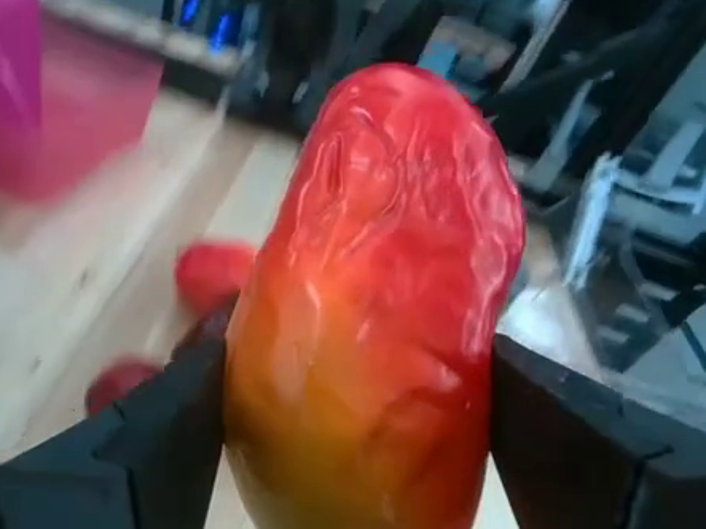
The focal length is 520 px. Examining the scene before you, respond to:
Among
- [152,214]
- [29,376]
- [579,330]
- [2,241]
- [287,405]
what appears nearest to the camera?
[287,405]

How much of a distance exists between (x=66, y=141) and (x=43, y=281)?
0.359ft

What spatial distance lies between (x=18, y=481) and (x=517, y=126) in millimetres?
627

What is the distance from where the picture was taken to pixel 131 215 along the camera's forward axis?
1.322 feet

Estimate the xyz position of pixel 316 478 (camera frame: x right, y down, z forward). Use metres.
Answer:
(-0.006, 0.035, 0.083)

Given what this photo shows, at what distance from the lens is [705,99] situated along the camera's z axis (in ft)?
6.530

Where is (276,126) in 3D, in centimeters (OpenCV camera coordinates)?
(-9.0, -16.0, 59.6)

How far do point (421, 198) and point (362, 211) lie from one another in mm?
12

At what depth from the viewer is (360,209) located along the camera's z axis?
9.4 cm

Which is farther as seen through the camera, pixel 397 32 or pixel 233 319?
pixel 397 32

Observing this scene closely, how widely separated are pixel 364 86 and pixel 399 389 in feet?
0.201

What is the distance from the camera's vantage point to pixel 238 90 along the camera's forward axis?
602 mm

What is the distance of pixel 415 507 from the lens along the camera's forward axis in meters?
0.085

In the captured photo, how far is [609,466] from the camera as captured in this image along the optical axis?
6.9 cm

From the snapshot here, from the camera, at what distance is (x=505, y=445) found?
0.094m

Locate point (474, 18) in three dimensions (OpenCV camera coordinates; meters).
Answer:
(0.071, -0.147, 0.314)

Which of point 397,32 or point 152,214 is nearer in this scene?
point 397,32

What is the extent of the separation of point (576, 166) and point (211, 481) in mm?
619

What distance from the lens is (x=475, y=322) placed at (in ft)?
0.306

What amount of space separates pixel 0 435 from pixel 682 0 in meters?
0.652

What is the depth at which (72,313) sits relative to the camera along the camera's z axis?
0.315 metres

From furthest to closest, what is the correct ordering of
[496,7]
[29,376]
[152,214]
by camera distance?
[152,214] → [496,7] → [29,376]

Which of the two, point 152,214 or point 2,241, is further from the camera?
point 152,214
